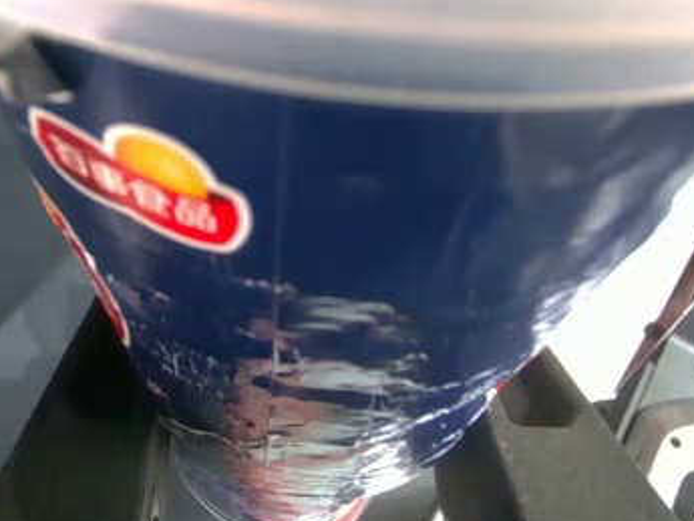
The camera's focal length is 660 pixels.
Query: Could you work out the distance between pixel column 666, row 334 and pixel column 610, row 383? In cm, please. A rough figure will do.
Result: 5 cm.
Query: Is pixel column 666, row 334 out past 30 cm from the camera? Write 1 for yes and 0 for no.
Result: 1
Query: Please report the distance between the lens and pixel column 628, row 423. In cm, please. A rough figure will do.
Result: 42 cm.
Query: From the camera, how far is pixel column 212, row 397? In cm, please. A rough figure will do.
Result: 7 cm.
